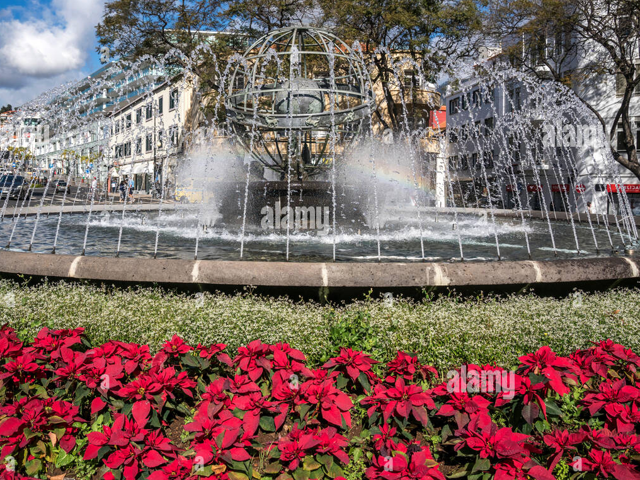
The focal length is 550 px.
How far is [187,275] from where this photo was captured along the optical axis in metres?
4.79

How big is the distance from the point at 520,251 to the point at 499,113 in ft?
109

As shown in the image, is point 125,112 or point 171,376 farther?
point 125,112

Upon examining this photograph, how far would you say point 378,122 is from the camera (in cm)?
3350

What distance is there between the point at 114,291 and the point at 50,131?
43.6 m

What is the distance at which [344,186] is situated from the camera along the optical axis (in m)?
9.57

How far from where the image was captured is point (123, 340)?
407 cm

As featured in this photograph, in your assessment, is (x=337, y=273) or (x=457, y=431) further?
(x=337, y=273)

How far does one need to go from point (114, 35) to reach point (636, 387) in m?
27.7

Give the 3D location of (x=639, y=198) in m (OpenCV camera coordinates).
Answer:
(18.76, -2.46, 33.23)

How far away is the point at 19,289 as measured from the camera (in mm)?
5084

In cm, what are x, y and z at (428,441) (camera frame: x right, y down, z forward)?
(61, 114, 312)

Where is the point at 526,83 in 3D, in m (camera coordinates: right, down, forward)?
(10.61, -8.04, 28.83)

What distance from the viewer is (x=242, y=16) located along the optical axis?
26.2 m

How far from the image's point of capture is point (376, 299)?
4.89 m

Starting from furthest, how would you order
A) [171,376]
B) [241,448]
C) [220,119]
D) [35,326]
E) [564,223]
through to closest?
1. [220,119]
2. [564,223]
3. [35,326]
4. [171,376]
5. [241,448]

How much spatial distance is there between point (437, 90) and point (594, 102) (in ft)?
32.0

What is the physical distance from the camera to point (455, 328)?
419 centimetres

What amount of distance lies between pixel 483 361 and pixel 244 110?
6.41m

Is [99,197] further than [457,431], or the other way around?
[99,197]

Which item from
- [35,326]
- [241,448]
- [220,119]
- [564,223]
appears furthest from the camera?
[220,119]

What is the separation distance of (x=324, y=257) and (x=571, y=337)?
3277 millimetres

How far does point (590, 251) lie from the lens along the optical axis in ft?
27.2
